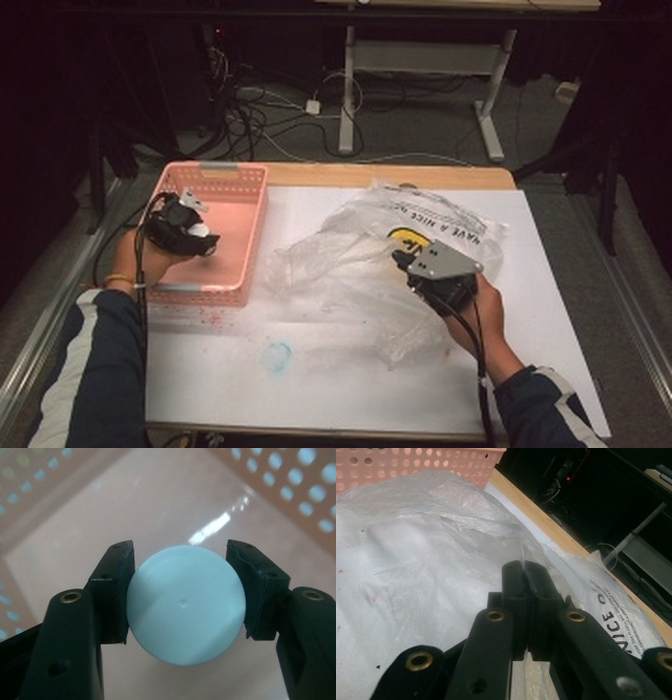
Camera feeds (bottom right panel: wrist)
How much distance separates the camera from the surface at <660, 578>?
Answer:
147.7 cm
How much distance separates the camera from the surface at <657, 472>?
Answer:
104.3 cm
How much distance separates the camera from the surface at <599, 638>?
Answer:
6.2 cm
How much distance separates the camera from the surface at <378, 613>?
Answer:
20.7 cm
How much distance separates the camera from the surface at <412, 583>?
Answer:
24.1 cm
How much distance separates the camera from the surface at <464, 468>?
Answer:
35.7 cm
